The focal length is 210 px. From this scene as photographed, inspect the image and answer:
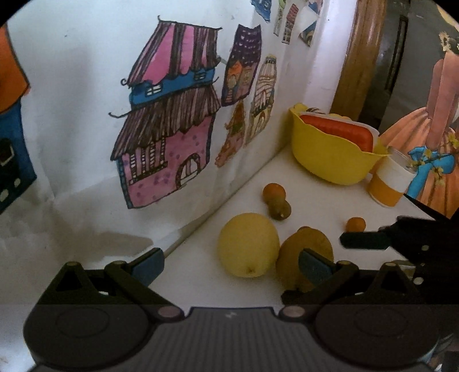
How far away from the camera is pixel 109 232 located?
108mm

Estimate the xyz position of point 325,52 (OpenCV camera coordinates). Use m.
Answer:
(0.224, -0.351, 0.383)

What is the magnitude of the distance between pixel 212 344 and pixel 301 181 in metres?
0.342

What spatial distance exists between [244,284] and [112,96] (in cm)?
17.9

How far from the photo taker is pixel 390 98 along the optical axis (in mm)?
502

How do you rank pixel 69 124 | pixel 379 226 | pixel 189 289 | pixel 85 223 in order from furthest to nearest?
1. pixel 379 226
2. pixel 189 289
3. pixel 85 223
4. pixel 69 124

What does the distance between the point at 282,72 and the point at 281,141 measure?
16.8 cm

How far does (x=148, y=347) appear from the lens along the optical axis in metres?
0.042

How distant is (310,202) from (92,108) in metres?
0.305

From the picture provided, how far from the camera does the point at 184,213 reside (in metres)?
0.168

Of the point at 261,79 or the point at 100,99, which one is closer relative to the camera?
the point at 100,99

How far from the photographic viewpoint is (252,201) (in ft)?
0.939

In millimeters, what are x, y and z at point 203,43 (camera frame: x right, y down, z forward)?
(-15, -84, 92)

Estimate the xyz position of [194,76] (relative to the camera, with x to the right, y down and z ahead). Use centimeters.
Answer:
(-2.0, -6.8, 10.3)

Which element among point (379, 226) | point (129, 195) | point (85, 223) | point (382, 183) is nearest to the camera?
point (85, 223)

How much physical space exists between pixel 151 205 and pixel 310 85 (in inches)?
19.14

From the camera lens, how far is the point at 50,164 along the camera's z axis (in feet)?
0.205

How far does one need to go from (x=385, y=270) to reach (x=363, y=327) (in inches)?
1.83

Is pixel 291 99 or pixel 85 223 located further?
pixel 291 99

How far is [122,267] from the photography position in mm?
92

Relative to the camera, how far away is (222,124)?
0.503ft

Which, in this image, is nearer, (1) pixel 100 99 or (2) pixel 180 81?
(1) pixel 100 99

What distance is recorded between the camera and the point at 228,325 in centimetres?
5.3
